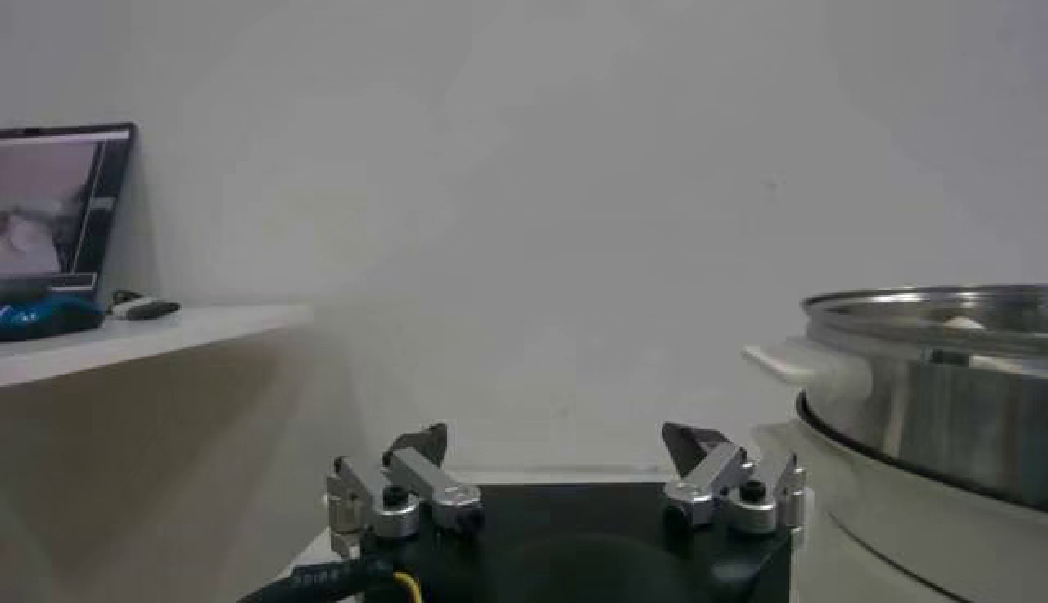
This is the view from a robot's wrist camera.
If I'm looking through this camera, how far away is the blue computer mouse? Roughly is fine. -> 40 cm
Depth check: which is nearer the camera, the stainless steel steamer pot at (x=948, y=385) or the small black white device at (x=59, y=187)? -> the stainless steel steamer pot
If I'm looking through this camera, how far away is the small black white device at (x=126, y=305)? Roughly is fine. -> 54 cm
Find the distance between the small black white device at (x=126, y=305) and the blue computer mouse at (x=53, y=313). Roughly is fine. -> 15 cm
